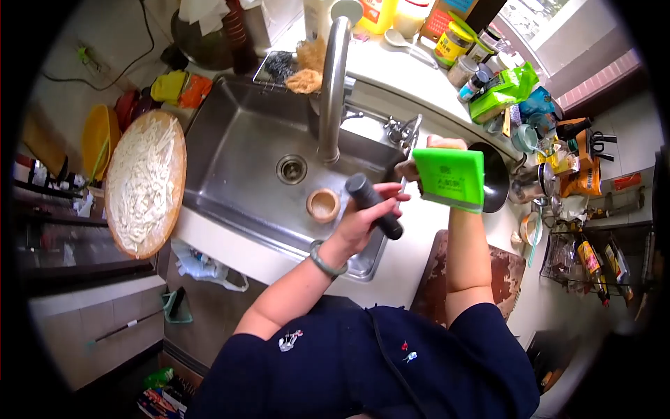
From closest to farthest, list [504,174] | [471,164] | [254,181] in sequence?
[471,164] → [504,174] → [254,181]

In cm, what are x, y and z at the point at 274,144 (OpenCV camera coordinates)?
(-25.0, -21.2, 75.0)

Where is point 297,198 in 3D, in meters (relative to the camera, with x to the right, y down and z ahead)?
(-0.156, -0.012, 0.744)

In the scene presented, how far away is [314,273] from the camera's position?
1.032ft

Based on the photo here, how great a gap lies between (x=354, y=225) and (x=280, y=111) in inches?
25.27

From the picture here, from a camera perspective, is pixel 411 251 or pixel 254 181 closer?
pixel 411 251

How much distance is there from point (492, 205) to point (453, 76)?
0.38 m

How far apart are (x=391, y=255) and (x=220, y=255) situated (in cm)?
44.8

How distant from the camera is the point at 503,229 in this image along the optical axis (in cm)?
54.4

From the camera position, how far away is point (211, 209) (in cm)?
66.7

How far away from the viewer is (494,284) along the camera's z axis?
489mm

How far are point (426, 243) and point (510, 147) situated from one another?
0.40 meters

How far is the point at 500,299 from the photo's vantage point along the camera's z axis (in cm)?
48.5

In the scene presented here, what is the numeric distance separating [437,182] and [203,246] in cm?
57.8

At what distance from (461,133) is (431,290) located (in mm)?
450

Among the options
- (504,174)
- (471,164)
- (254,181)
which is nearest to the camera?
(471,164)

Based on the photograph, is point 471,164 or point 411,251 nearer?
point 471,164

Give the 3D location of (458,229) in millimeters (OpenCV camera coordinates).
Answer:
(198, 47, 326)

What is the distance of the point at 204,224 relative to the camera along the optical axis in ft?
1.63

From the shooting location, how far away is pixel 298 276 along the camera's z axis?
31.4cm

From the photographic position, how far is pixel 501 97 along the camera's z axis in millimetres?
374

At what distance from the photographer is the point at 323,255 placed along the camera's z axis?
0.32 m
